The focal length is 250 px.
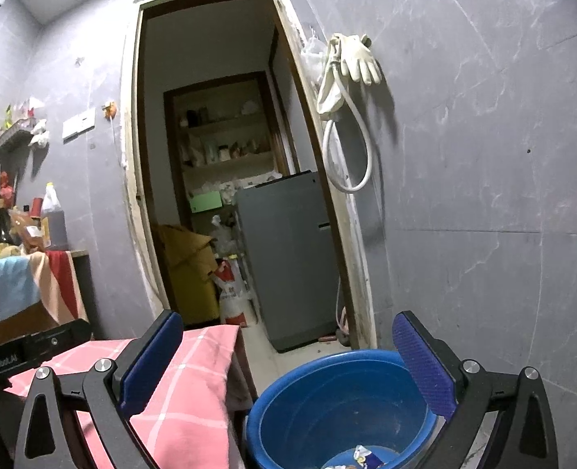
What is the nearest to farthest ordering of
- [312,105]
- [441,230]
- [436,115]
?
[436,115] < [441,230] < [312,105]

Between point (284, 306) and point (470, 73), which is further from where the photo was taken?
point (284, 306)

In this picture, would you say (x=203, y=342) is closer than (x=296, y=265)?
Yes

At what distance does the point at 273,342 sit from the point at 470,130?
1.20 metres

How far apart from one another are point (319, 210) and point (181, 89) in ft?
5.84

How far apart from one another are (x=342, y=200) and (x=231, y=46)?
1676 millimetres

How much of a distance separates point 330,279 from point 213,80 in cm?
200.2

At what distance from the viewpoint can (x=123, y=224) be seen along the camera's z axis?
722 millimetres

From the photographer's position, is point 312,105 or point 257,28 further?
point 257,28

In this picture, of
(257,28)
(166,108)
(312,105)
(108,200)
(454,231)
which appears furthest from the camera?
(166,108)

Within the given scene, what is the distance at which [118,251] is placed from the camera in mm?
718

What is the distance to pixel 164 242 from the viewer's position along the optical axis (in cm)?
162.9

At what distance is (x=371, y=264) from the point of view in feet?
2.85

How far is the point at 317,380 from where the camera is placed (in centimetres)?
39.3

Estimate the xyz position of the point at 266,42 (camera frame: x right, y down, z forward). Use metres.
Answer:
(-0.168, -1.547, 1.587)

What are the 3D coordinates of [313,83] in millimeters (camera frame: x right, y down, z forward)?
(96, -574, 829)

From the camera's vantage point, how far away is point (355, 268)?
0.88 meters

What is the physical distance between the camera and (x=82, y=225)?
0.68 meters

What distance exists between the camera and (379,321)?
0.89 m

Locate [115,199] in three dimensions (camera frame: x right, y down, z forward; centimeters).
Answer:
(-59.5, -12.3, 71.4)

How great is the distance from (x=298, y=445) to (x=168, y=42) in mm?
2196

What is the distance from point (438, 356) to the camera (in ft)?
0.23

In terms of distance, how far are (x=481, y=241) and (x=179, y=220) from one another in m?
1.96
